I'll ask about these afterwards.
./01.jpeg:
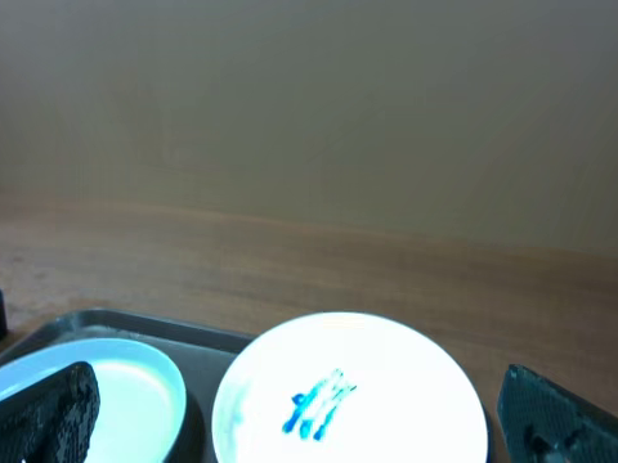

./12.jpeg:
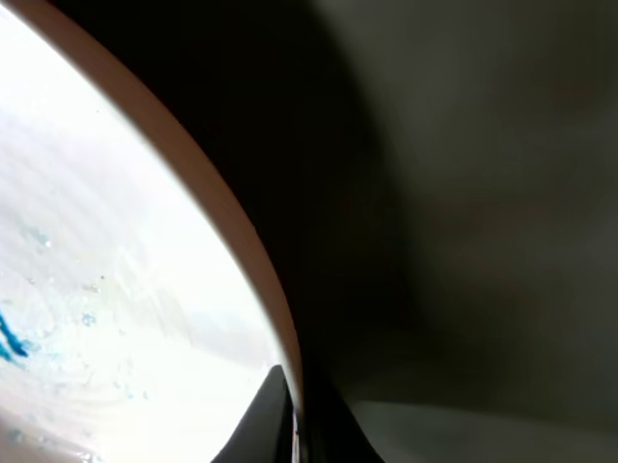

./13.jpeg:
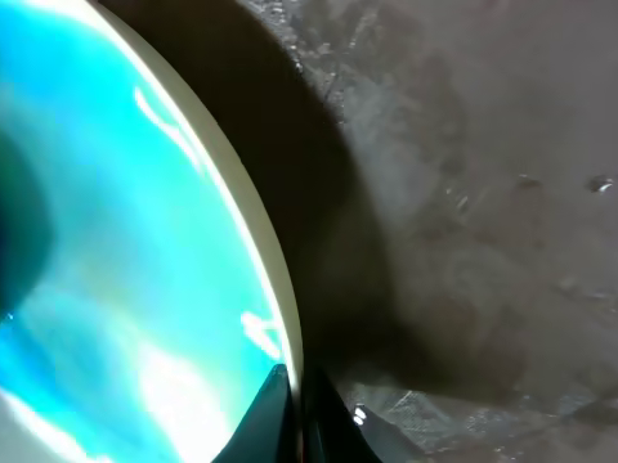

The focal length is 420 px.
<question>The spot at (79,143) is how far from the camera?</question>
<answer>10.8 cm</answer>
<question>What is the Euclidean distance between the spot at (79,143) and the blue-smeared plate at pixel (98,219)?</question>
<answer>2.1 cm</answer>
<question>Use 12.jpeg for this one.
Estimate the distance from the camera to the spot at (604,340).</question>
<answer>7.1 cm</answer>
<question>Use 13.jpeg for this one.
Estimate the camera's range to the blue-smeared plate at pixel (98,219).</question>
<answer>11.5 cm</answer>
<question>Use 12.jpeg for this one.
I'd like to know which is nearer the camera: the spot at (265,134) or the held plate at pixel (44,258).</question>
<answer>the spot at (265,134)</answer>
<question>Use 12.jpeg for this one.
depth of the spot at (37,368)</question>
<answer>12.7 cm</answer>
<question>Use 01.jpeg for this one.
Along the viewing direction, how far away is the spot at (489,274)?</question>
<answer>51.6 cm</answer>
